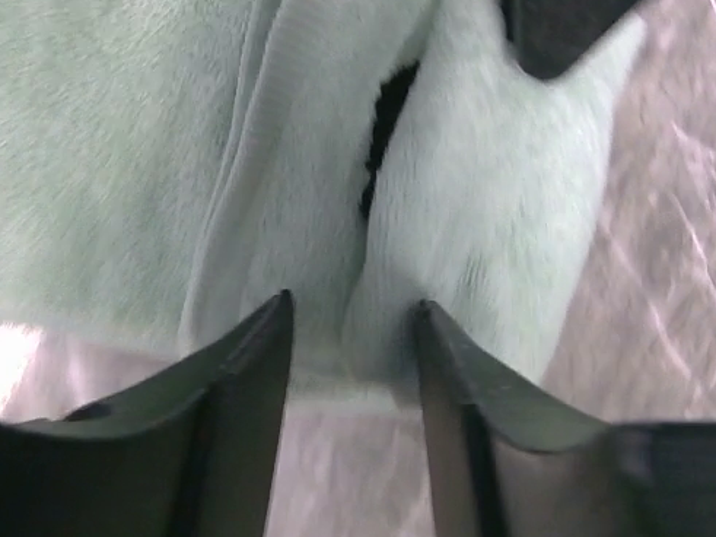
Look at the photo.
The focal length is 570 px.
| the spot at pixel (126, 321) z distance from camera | 163 mm |
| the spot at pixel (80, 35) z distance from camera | 142 mm |
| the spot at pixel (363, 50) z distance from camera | 154 mm |
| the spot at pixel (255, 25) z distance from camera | 149 mm |
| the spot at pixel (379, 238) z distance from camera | 150 mm |
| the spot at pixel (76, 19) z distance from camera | 141 mm |
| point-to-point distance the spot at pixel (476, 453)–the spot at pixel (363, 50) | 124 mm |
